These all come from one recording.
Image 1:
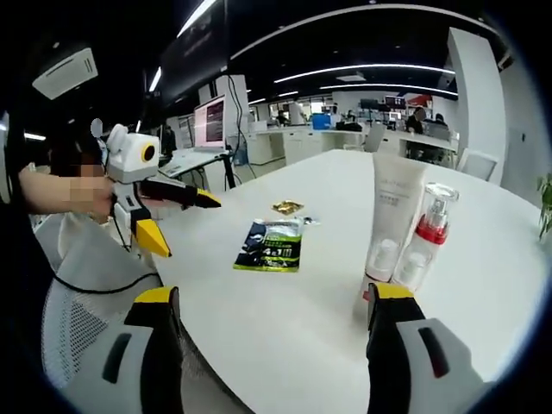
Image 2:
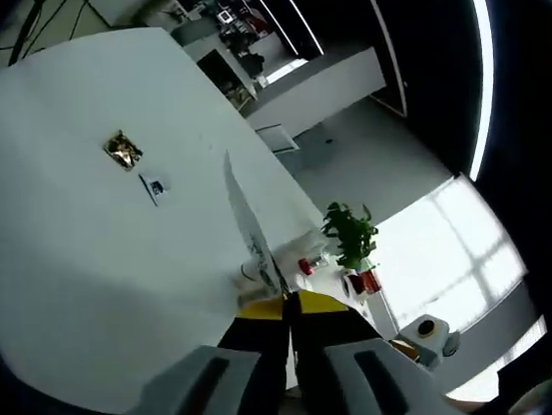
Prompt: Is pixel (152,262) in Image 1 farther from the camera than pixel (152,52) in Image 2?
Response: No

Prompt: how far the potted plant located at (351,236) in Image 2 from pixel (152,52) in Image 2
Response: 1.179 meters

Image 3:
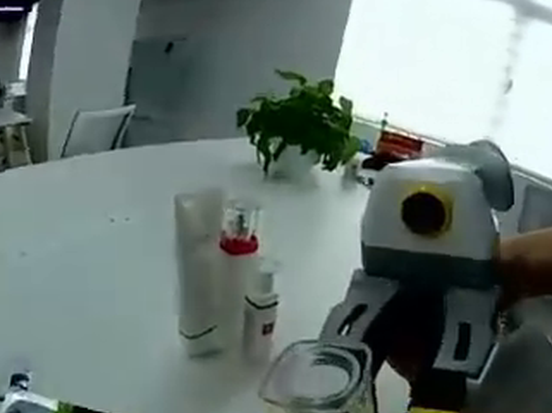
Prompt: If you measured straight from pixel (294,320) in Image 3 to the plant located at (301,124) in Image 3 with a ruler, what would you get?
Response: 0.712 meters

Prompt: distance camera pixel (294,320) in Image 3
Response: 0.473 meters

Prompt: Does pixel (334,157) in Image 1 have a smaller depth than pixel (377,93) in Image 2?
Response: Yes

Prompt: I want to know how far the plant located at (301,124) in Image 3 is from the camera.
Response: 1.063 meters

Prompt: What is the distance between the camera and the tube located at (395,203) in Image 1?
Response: 0.162 meters

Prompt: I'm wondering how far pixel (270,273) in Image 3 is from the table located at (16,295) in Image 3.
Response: 0.380 meters

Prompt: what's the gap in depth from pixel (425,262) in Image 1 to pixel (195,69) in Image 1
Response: 0.416 meters

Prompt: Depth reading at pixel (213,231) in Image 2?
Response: 0.403 meters

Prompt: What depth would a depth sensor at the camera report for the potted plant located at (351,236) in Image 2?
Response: 1.027 meters

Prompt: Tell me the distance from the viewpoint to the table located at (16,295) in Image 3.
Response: 0.413 meters

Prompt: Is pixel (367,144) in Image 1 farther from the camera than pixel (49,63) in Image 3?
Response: No

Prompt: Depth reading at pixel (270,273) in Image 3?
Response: 0.350 meters

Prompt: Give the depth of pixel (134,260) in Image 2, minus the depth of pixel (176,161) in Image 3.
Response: -0.974 meters

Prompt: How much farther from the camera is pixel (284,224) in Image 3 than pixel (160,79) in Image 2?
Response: 0.334 meters

